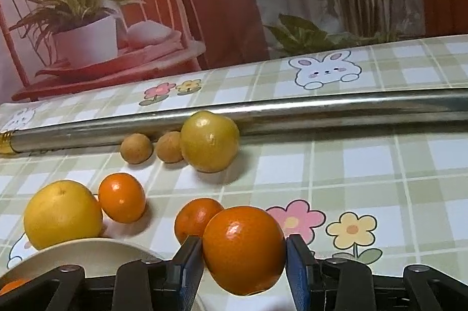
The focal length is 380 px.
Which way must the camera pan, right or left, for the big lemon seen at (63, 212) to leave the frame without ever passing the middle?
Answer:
right
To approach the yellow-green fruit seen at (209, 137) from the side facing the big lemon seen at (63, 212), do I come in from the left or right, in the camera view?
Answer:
left
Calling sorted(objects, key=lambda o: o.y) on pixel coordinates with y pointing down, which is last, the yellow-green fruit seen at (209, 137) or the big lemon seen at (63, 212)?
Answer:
the big lemon
